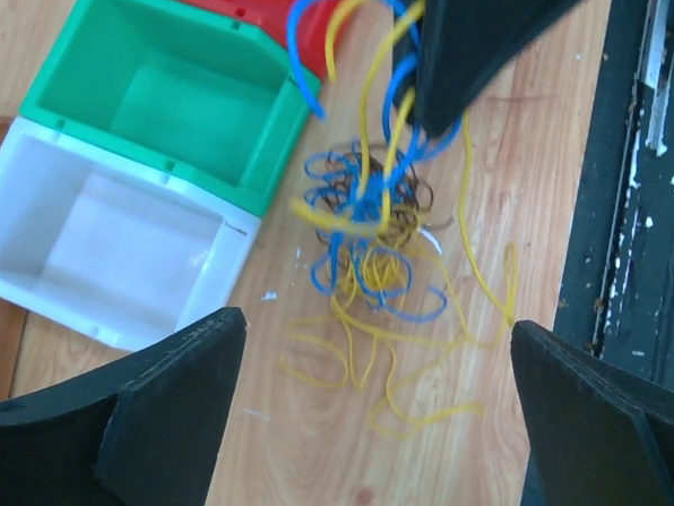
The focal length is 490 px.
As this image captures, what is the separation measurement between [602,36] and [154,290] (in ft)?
1.43

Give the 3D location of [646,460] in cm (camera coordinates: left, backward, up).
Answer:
(-4.7, -6.9, -3.1)

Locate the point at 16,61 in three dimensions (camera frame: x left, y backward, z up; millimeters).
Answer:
(293, -474, 175)

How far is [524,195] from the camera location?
0.39 m

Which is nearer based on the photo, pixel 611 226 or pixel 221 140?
pixel 611 226

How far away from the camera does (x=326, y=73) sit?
0.43m

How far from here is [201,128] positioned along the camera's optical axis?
435 mm

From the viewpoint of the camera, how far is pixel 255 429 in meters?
0.39

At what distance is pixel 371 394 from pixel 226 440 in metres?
0.12

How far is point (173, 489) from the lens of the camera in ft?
0.34

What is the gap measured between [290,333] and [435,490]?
165 mm

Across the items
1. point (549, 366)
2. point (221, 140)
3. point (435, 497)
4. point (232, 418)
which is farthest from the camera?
point (221, 140)

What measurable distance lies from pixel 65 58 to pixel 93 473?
0.39 metres

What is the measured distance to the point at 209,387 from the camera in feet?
0.40

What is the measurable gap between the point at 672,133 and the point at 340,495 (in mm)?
395

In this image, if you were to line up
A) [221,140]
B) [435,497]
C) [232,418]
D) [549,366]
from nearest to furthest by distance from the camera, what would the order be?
[549,366]
[435,497]
[232,418]
[221,140]

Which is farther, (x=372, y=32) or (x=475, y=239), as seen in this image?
(x=372, y=32)

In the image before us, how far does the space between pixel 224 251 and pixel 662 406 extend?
1.066 ft

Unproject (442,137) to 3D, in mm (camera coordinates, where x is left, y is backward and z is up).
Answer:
(-28, -129, 31)

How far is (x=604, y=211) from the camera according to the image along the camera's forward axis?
0.38m

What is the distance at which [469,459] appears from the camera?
36.0 centimetres

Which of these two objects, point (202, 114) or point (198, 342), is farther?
point (202, 114)

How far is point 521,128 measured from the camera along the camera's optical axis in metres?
0.40
